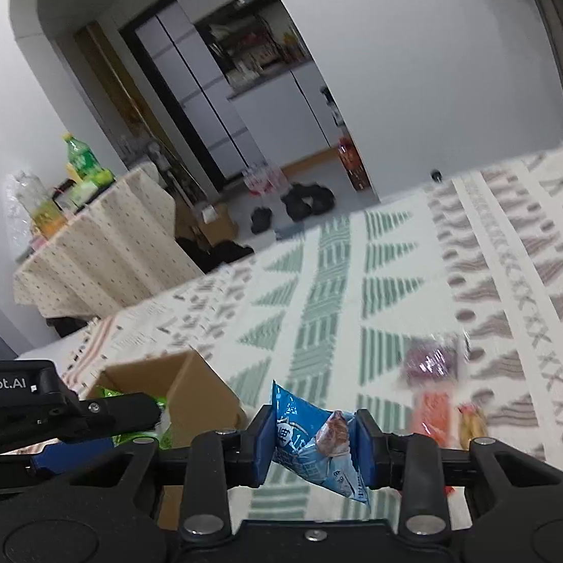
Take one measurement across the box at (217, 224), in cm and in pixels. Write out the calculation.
Real span ≈ 18.6 cm
Opposite edges: (202, 232), (231, 218)
Span in the image = √((231 - 202)² + (232 - 218)²) = 32 px
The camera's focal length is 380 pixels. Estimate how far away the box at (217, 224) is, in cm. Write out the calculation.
Distance from the camera = focal length · real span / span in the image = 380 · 18.6 / 32 = 220.9 cm
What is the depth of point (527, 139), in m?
1.214
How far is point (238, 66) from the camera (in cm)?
240.2
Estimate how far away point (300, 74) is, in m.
2.139
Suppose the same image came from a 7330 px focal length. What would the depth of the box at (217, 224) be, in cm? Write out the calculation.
Distance from the camera = focal length · real span / span in the image = 7330 · 18.6 / 32 = 4260.6 cm
